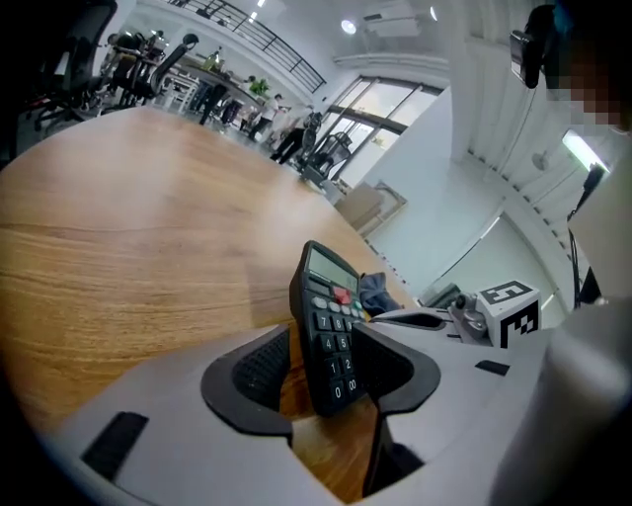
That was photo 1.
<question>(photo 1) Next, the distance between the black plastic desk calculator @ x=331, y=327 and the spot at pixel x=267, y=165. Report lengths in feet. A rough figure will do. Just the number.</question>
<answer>2</answer>
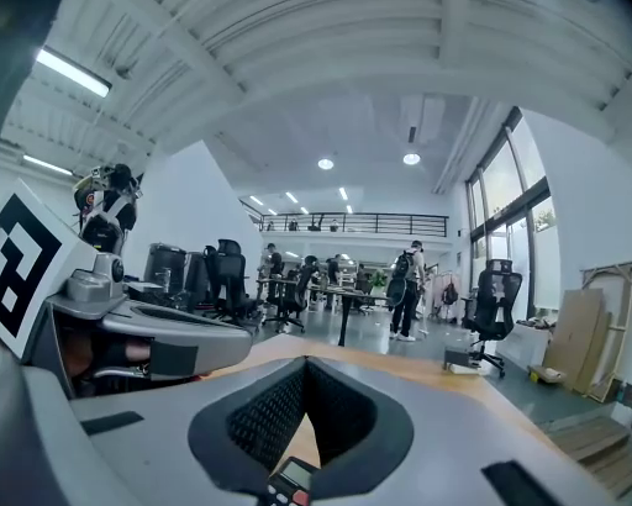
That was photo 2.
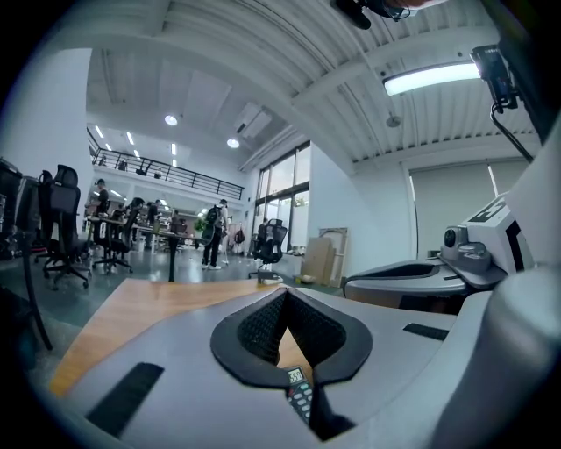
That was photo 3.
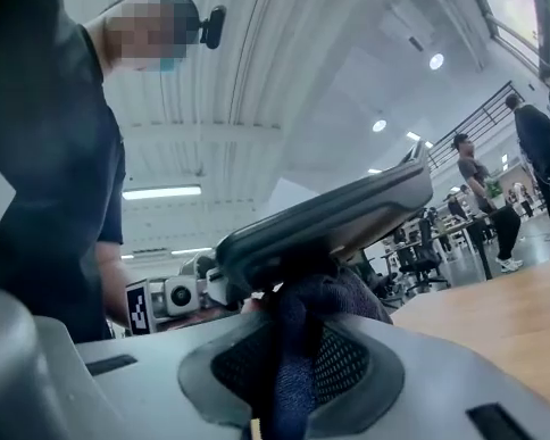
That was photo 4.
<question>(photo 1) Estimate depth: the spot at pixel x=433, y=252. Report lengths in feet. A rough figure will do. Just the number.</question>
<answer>7</answer>
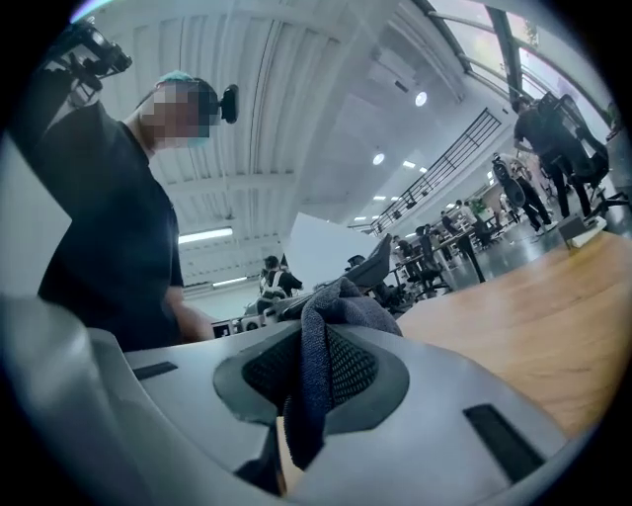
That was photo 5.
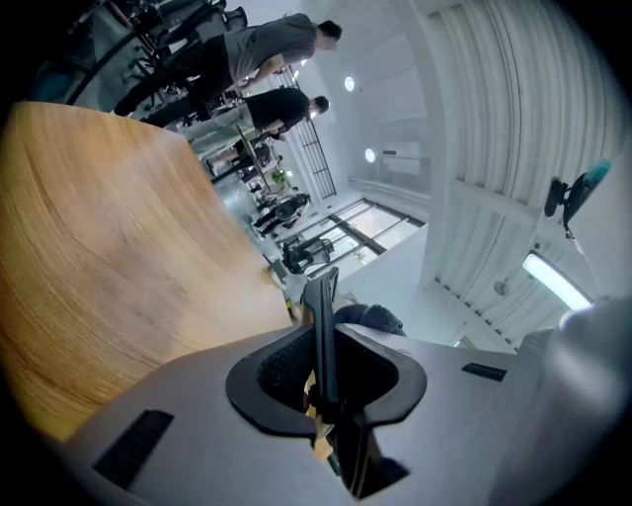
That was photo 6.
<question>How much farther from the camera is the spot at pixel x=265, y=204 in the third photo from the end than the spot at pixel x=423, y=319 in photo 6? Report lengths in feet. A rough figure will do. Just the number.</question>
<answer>4</answer>
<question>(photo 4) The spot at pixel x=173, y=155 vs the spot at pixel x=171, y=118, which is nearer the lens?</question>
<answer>spot at pixel x=171, y=118</answer>
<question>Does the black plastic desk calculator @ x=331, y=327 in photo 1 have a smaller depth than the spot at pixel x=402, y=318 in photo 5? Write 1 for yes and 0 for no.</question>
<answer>1</answer>
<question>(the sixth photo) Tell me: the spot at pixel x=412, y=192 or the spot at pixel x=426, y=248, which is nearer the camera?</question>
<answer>spot at pixel x=426, y=248</answer>
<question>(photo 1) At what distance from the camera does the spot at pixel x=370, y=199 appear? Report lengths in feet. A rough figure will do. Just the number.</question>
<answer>9</answer>
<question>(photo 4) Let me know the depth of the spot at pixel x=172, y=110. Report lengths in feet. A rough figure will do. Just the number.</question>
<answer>5</answer>
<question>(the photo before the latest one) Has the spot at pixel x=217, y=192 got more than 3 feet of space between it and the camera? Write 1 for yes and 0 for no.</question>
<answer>1</answer>
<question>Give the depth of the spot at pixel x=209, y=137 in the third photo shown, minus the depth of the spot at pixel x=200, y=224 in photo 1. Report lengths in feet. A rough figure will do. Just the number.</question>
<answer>16</answer>
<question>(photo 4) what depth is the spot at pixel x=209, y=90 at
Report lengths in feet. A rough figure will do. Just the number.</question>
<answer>5</answer>
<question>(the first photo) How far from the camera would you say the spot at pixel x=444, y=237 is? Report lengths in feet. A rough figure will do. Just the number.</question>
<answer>7</answer>
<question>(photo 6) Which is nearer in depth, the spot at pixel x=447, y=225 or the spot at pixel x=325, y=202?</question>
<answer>spot at pixel x=447, y=225</answer>
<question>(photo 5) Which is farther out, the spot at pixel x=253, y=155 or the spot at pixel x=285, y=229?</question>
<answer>spot at pixel x=285, y=229</answer>
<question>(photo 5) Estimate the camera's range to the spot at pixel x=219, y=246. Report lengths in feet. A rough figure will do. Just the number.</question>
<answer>10</answer>
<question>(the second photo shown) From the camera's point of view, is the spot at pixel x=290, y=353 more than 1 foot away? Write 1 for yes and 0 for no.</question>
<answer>1</answer>
